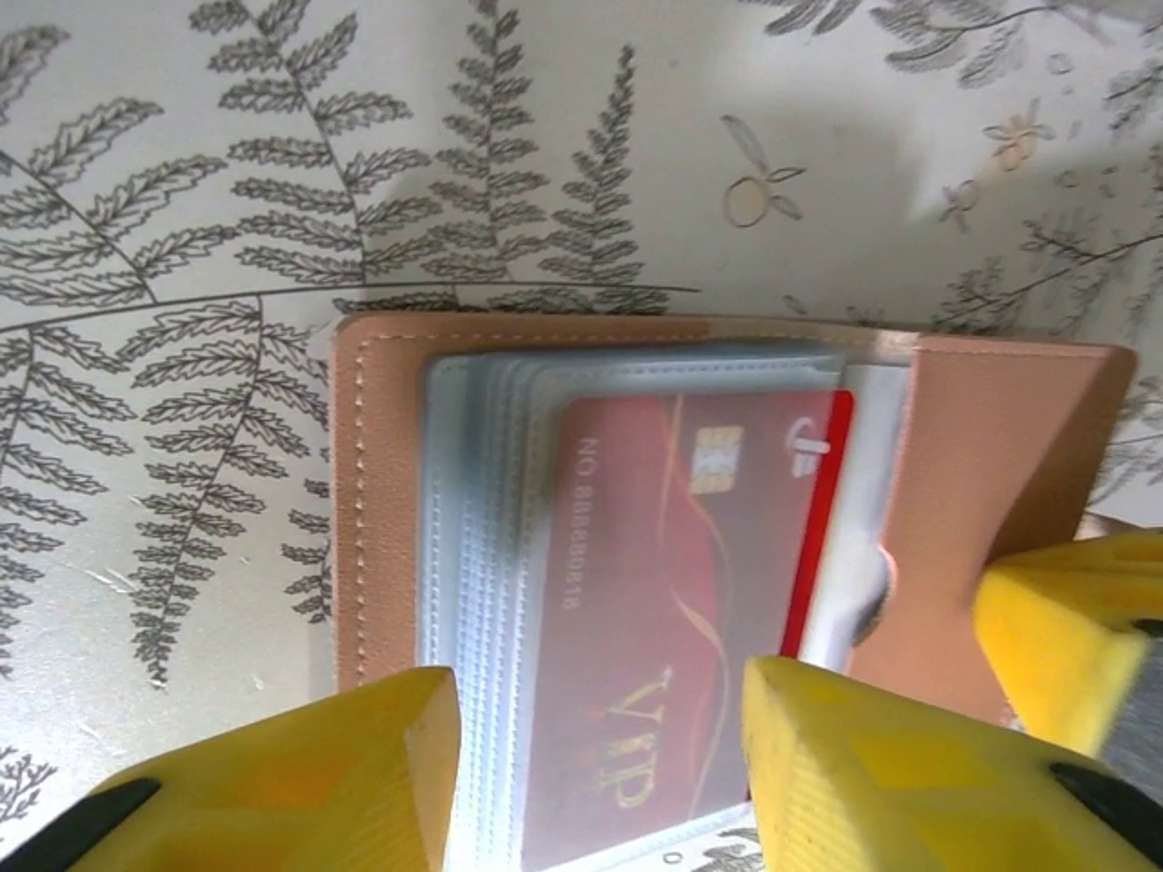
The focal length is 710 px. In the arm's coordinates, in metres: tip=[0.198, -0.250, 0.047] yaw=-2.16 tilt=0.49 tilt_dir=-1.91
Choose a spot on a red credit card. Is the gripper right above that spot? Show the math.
Red credit card: pixel (673, 600)
Spot straight below the gripper: (556, 639)
Error right in the picture: about 0.021 m
Error up in the picture: about 0.002 m
Picture right, in the arm's axes = (cos(yaw), sin(yaw)) = (cos(-2.16), sin(-2.16)) = (-0.556, -0.831)
Picture up, in the arm's axes = (-sin(yaw), cos(yaw)) = (0.831, -0.556)
Move = error right * picture right + error up * picture up = 0.021 * (-0.556, -0.831) + 0.002 * (0.831, -0.556) = (-0.010, -0.019) m
Goal = tip + move = (0.198, -0.250) + (-0.010, -0.019) = (0.188, -0.269) m
Length of the move = sqrt((-0.010)^2 + (-0.019)^2) = 0.021 m
Lined up (within 0.02 m)? 0.021 >= 0.02, so no
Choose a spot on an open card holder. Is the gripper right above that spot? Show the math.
Open card holder: pixel (373, 509)
Spot straight below the gripper: (556, 639)
Error right in the picture: about -0.022 m
Error up in the picture: about 0.020 m
Picture right, in the arm's axes = (cos(yaw), sin(yaw)) = (cos(-2.16), sin(-2.16)) = (-0.556, -0.831)
Picture up, in the arm's axes = (-sin(yaw), cos(yaw)) = (0.831, -0.556)
Move = error right * picture right + error up * picture up = -0.022 * (-0.556, -0.831) + 0.020 * (0.831, -0.556) = (0.029, 0.007) m
Goal = tip + move = (0.198, -0.250) + (0.029, 0.007) = (0.227, -0.243) m
Length of the move = sqrt(0.029^2 + 0.007^2) = 0.030 m
Lined up (within 0.02 m)? 0.030 >= 0.02, so no
